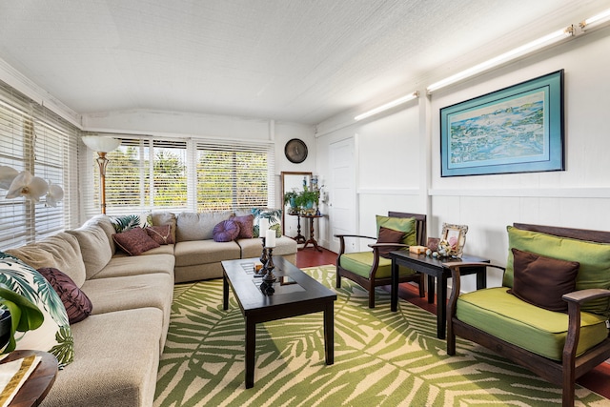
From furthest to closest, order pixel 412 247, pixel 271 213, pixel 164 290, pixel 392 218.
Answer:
pixel 271 213 → pixel 392 218 → pixel 412 247 → pixel 164 290

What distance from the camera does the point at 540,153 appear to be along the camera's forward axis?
249cm

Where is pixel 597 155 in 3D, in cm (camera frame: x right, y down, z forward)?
(215, -35, 219)

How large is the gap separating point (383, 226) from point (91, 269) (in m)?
3.08

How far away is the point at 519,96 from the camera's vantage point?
2604 mm

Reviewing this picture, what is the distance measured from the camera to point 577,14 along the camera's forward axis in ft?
7.16

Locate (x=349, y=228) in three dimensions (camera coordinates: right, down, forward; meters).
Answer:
(0.78, 0.44, 5.22)

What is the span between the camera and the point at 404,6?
2174 mm

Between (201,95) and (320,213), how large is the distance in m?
3.08

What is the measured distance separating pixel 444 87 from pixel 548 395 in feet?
9.40

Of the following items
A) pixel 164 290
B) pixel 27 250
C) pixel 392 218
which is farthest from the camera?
pixel 392 218

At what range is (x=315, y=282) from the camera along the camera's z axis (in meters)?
2.39

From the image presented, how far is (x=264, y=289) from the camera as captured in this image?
7.32 ft

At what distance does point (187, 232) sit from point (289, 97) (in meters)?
2.51

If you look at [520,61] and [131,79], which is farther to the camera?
[131,79]

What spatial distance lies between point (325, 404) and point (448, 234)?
205cm

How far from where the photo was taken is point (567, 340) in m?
1.56

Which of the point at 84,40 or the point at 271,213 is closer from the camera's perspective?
the point at 84,40

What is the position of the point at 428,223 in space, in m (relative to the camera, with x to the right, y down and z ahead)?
(1.48, 0.24, 3.55)

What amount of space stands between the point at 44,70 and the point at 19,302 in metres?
3.06

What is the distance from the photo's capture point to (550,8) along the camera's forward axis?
2213mm

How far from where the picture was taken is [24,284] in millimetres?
1256

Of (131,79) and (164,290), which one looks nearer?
(164,290)
